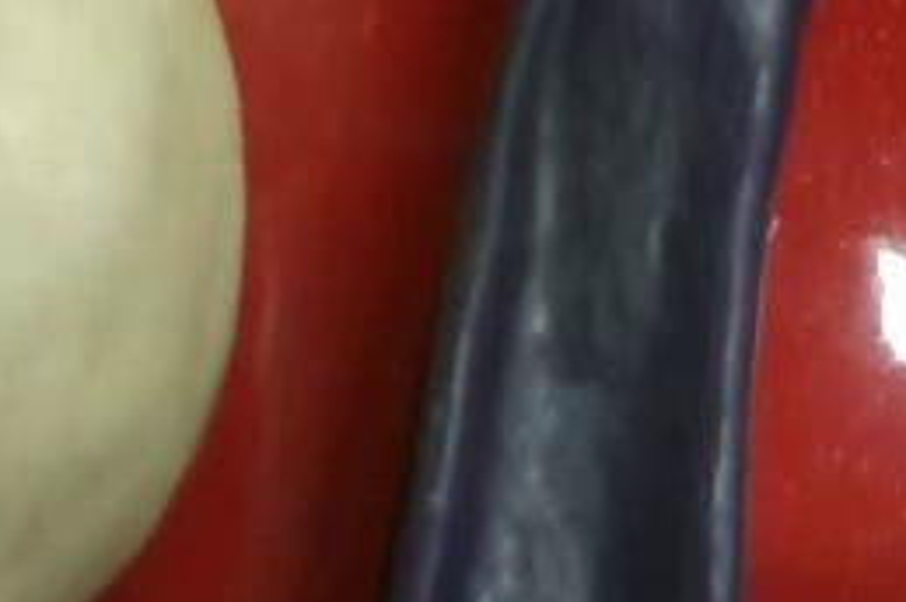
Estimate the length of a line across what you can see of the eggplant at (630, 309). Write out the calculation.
Real size ~ 2.8 cm
Endpoints: (456, 287), (754, 326)
Size in pixels = sqrt((754 - 456)**2 + (326 - 287)**2) = 301 px
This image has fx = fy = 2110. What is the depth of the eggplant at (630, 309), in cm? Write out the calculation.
Distance = focal length * real size / size in pixels = 2110 * 2.8 / 301 = 19.6 cm
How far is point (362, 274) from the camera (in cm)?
24.1
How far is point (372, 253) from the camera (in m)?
0.24
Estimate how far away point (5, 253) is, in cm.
18.3
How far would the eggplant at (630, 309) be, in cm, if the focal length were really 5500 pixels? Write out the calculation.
Distance = focal length * real size / size in pixels = 5500 * 2.8 / 301 = 51.2 cm
